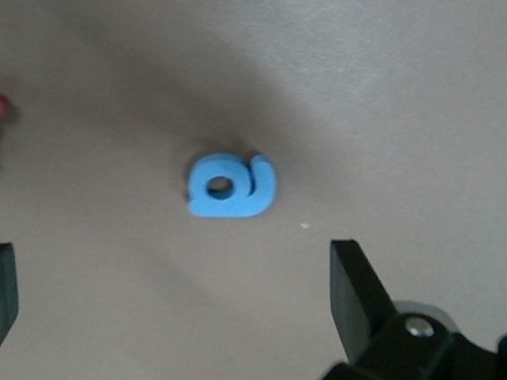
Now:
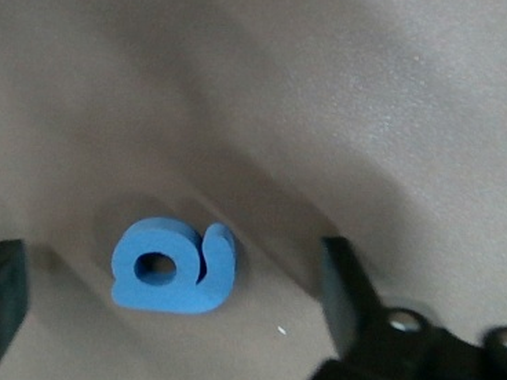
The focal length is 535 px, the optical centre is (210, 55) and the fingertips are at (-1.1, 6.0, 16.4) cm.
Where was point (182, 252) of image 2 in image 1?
[238, 174]
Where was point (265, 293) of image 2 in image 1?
[294, 200]
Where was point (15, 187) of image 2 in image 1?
[114, 140]
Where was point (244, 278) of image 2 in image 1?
[281, 190]
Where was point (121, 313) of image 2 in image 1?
[198, 220]
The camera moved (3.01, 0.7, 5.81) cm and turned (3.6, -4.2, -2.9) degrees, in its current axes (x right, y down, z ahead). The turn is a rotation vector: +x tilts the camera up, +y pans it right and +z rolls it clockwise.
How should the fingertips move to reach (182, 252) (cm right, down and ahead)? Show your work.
In image 1: (238, 174)
Lens distortion: small
With the camera's turn undone = (238, 174) rotated by (-3.6, 4.2, 2.9) degrees = (271, 213)
Disparity in x = 271 - 182 = 89 px
Pixels from centre = 271 - 210 = 61 px
Depth = (focal length × move right - pixels from centre × move ahead) / disparity = (535 × 3.01 - 61 × 5.81) / 89 = (1610.35 - 354.41) / 89 = 1255.94 / 89 = 14.1 cm
Right of the camera = (x - centre x) × depth / focal length = (182 - 210) × 14.1 / 535 = -0.7 cm
Down from the camera = (y - centre y) × depth / focal length = (252 - 55) × 14.1 / 535 = 5.2 cm
From the fingertips = (right, down, depth) - fingertips = (-0.7, 5.2, 14.1) - (-1.1, 6.0, 16.4) = (0.4, -0.8, -2.3) cm
Would closing now pinch that exact spot? yes
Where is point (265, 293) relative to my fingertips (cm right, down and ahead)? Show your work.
In image 1: (294, 200)
Lens distortion: small
With the camera's turn undone = (294, 200) rotated by (-3.6, 4.2, 2.9) degrees = (328, 244)
Disparity in x = 328 - 265 = 63 px
Pixels from centre = 328 - 210 = 118 px
Depth = (focal length × move right - pixels from centre × move ahead) / disparity = (535 × 3.01 - 118 × 5.81) / 63 = (1610.35 - 685.58) / 63 = 924.77 / 63 = 14.7 cm
Right of the camera = (x - centre x) × depth / focal length = (265 - 210) × 14.7 / 535 = 1.5 cm
Down from the camera = (y - centre y) × depth / focal length = (293 - 55) × 14.7 / 535 = 6.5 cm
From the fingertips = (right, down, depth) - fingertips = (1.5, 6.5, 14.7) - (-1.1, 6.0, 16.4) = (2.6, 0.5, -1.7) cm
Would closing now pinch that exact spot? maybe
